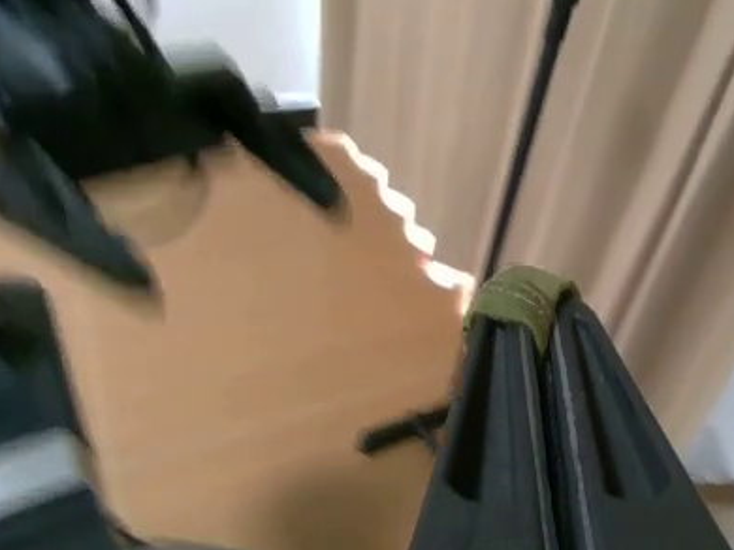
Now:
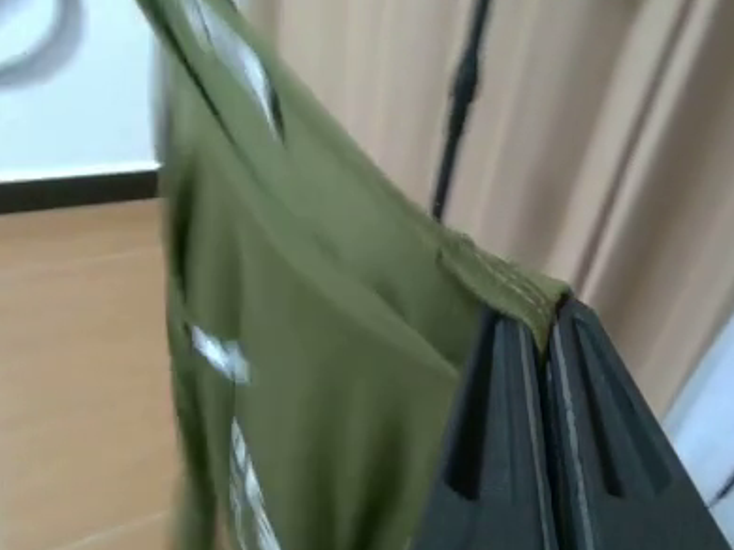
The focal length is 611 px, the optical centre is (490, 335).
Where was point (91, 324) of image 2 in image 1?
[175, 260]
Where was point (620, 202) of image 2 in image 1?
[717, 119]
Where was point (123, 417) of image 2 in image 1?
[207, 345]
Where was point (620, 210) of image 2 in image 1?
[717, 127]
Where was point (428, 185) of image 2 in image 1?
[510, 116]
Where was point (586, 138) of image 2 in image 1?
[686, 51]
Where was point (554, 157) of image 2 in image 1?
[647, 77]
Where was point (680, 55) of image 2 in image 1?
out of view
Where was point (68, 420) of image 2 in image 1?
[157, 347]
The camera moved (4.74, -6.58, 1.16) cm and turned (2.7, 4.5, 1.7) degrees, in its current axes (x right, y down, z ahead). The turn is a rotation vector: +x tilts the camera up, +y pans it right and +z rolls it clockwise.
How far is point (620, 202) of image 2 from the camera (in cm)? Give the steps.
In image 1: (717, 119)
Lens distortion: small
Without the rotation = (717, 119) rotated by (-2.7, -4.5, -1.7) degrees = (655, 150)
Disparity in y = 150 - 202 = -52 px
Pixels from centre = 150 - 335 = -185 px
Depth = (focal length · move down - pixels from centre · move ahead) / disparity = (611 · (-6.58) - (-185) · 1.16) / (-52) = (-4020.38 - (-214.6)) / (-52) = -3805.78 / (-52) = 73.2 cm
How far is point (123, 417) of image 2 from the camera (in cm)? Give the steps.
In image 1: (207, 345)
Lens distortion: small
Without the rotation = (207, 345) rotated by (-2.7, -4.5, -1.7) degrees = (147, 384)
Disparity in y = 384 - 417 = -33 px
Pixels from centre = 384 - 335 = 49 px
Depth = (focal length · move down - pixels from centre · move ahead) / disparity = (611 · (-6.58) - 49 · 1.16) / (-33) = (-4020.38 - 56.84) / (-33) = -4077.22 / (-33) = 123.6 cm
